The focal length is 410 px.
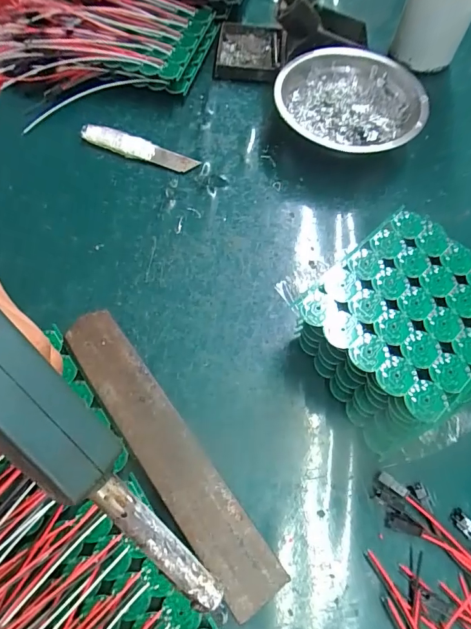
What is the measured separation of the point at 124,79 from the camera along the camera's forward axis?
0.39 meters

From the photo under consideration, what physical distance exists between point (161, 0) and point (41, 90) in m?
0.15

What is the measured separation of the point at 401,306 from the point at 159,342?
0.16 metres

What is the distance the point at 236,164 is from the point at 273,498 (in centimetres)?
27.0

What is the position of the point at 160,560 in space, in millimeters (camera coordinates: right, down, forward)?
(-31, 100, 167)

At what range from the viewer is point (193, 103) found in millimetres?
390

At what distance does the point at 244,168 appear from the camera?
1.177ft

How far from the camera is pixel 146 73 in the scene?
37.9 centimetres

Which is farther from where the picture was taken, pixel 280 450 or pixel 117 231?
pixel 117 231

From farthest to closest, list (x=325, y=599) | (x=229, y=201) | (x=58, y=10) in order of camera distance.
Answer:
(x=58, y=10)
(x=229, y=201)
(x=325, y=599)

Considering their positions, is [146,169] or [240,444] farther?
[146,169]

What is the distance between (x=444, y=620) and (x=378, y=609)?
0.04 meters

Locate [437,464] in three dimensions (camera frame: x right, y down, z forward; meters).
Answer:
(0.125, 0.093, 0.252)

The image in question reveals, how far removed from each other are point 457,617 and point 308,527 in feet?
0.29

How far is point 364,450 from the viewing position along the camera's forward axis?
258mm

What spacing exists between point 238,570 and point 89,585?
0.08 meters

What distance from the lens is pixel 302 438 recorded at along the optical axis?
0.26 metres

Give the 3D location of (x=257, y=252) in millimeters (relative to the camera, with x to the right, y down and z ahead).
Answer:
(17, -49, 323)

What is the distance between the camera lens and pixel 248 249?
12.76 inches

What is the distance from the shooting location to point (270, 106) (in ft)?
1.26

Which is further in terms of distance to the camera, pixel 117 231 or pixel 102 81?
pixel 102 81

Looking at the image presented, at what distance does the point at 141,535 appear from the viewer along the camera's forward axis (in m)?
0.16

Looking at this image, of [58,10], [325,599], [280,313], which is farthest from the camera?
[58,10]
